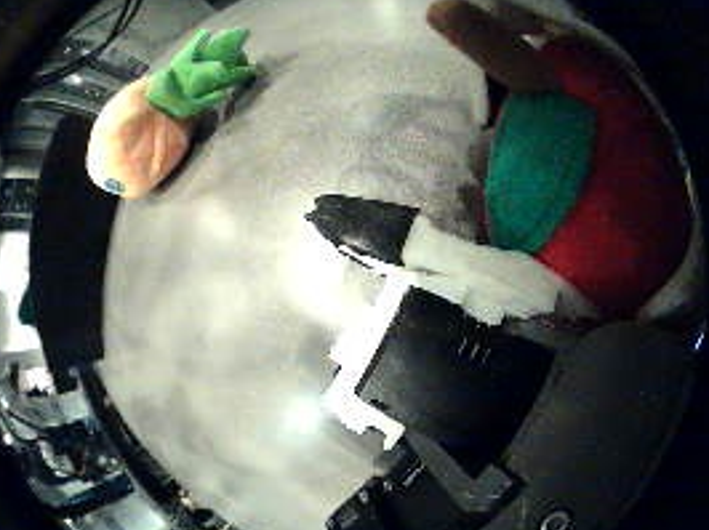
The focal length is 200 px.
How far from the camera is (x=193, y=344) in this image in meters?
0.100

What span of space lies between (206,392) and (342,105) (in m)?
0.194

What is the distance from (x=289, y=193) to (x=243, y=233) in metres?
0.032

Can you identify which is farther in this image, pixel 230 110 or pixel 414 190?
pixel 230 110

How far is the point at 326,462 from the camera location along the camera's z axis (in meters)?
0.079

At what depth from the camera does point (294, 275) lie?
0.288ft

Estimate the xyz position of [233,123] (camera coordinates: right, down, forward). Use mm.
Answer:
(-78, -97, 103)

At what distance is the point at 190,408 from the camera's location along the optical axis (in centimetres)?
10.1

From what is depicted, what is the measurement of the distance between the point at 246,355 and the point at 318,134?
12.1 cm

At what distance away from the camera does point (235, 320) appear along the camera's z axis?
3.67 inches

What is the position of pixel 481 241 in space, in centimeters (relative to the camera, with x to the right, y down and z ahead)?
(5.1, -1.0, 7.4)

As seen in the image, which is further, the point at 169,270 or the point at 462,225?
the point at 169,270

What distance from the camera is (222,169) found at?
0.333 ft

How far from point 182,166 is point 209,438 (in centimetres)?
21.7

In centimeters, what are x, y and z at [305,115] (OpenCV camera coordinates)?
(-2.5, -8.1, 9.2)

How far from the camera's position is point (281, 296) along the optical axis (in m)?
0.089

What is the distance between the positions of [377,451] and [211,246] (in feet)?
0.472

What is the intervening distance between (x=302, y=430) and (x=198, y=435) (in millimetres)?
117

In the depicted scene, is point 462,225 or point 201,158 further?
point 201,158

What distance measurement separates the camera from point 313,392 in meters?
0.083

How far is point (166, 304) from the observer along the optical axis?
4.23 inches
